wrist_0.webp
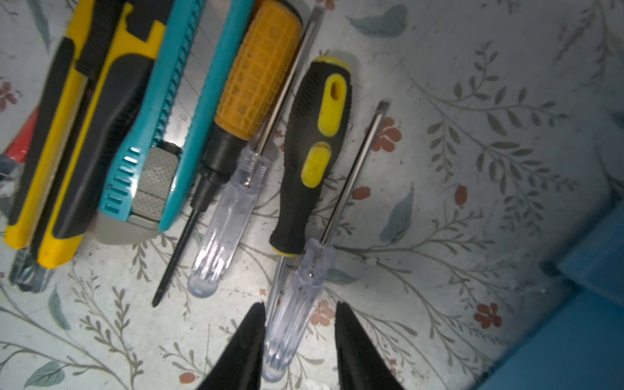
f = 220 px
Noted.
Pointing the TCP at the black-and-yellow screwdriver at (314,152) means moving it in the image up.
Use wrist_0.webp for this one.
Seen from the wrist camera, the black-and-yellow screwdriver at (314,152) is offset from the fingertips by 0.7 centimeters to the right.
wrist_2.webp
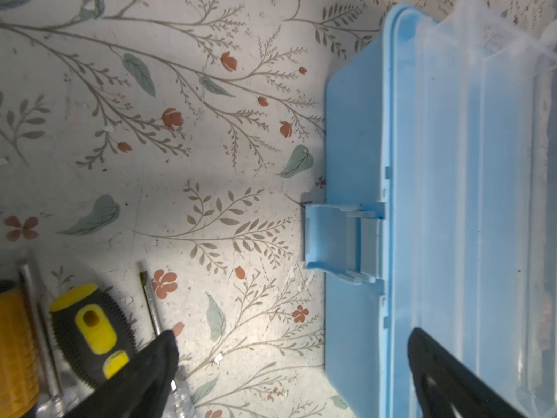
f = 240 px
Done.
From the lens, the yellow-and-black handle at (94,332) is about 11.0 centimeters away.
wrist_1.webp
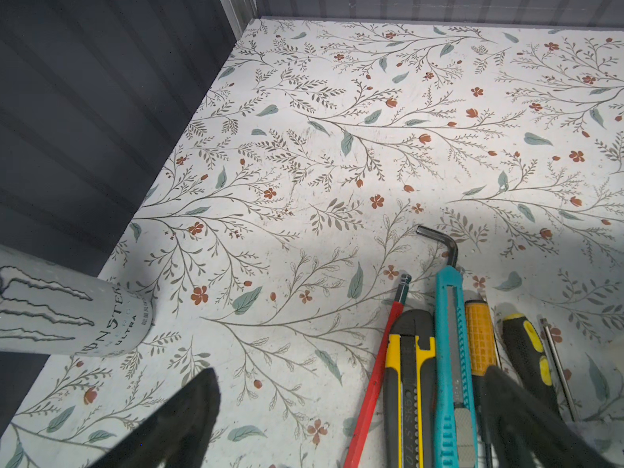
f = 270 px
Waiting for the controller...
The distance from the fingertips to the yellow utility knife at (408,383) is 13.6 centimeters.
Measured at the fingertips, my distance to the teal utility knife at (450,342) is 16.0 centimeters.
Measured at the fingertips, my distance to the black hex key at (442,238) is 20.8 centimeters.
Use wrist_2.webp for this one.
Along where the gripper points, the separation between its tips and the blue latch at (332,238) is 7.7 centimeters.
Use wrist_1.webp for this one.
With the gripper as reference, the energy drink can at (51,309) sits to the left.
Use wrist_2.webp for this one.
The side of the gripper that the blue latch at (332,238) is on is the right.
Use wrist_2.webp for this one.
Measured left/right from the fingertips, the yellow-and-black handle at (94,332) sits 9.2 centimeters to the left.
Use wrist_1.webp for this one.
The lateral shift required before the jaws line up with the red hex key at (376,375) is 2.5 centimeters to the right.
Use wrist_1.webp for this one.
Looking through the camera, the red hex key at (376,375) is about 22.3 centimeters away.
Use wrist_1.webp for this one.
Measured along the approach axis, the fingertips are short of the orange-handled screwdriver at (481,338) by 9.7 centimeters.
